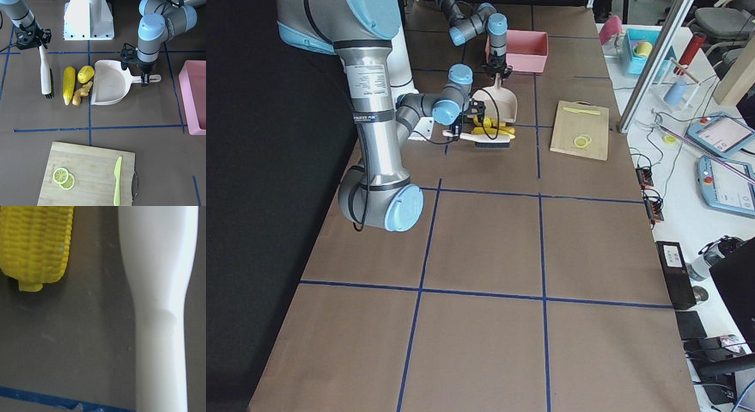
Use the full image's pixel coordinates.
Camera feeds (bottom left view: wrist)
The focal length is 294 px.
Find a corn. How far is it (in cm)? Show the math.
Pixel: (37, 209)
Edges: (0, 207), (73, 214)
Apparent span = sqrt((73 - 0)^2 + (214 - 207)^2) = 73 px
True span ≈ 5.2 cm
Distance = focal length * true span / apparent span = 294 * 5.2 / 73 = 20.9 cm
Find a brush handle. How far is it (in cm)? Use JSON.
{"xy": [158, 227], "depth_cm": 12.7}
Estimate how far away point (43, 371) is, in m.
0.26
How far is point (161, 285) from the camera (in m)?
0.13
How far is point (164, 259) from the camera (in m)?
0.13
